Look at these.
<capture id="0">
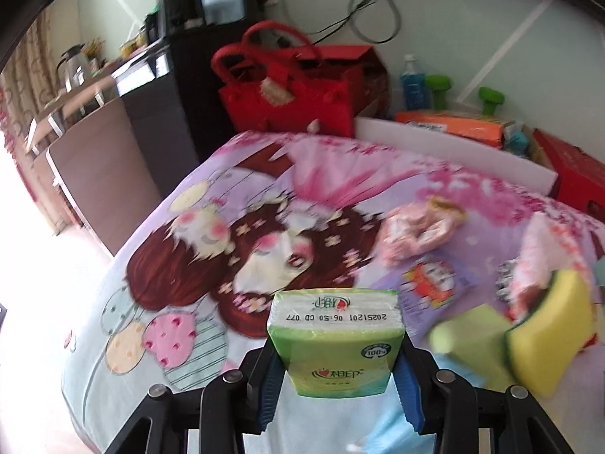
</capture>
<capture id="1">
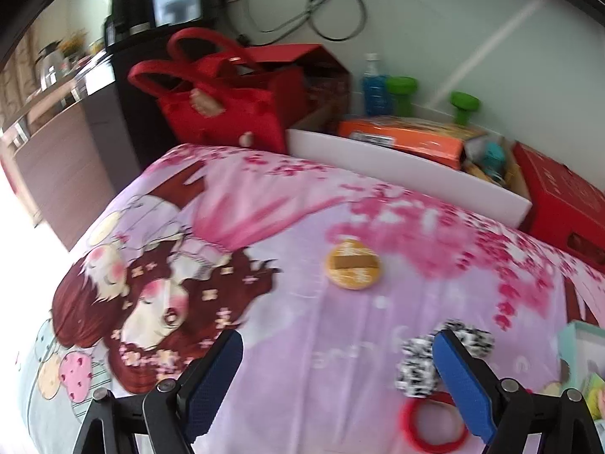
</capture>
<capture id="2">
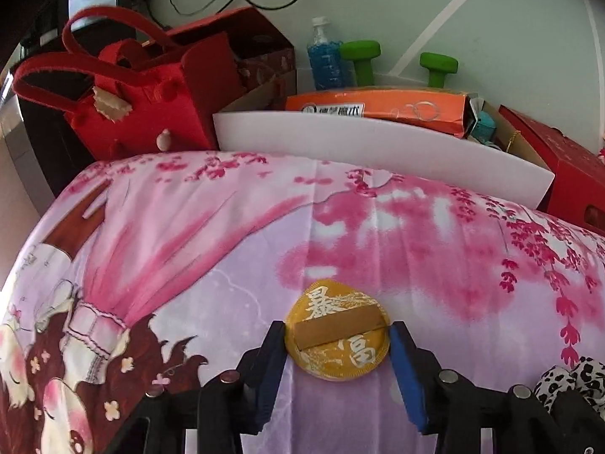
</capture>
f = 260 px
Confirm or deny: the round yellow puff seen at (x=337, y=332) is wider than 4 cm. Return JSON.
{"result": true}

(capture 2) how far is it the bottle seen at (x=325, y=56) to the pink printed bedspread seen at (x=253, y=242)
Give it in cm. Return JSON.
{"result_cm": 41.3}

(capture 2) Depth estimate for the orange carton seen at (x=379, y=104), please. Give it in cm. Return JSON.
{"result_cm": 23.8}

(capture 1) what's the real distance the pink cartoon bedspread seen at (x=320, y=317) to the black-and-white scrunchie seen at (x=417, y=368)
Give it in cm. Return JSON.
{"result_cm": 9.4}

